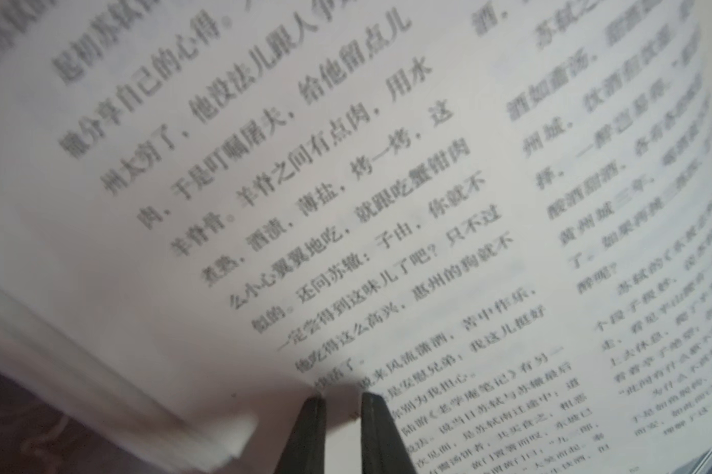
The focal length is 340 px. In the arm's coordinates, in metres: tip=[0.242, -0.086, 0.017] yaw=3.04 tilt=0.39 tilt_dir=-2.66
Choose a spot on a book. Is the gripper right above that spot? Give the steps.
Book: pixel (387, 178)
Spot straight below the gripper: (345, 411)
Gap right in the picture ≈ 0.005 m
Gap up in the picture ≈ 0.063 m
Picture right, in the arm's axes = (cos(yaw), sin(yaw)) = (cos(3.04), sin(3.04)) = (-0.995, 0.101)
Picture up, in the arm's axes = (-sin(yaw), cos(yaw)) = (-0.101, -0.995)
Move = gap right × picture right + gap up × picture up = 0.005 × (-0.995, 0.101) + 0.063 × (-0.101, -0.995) = (-0.011, -0.062) m
Target = tip + move = (0.242, -0.086) + (-0.011, -0.062) = (0.231, -0.148) m
Length of the move = √((-0.011)² + (-0.062)²) = 0.063 m
Lined up (within 0.02 m)? 0.063 ≥ 0.02, so no
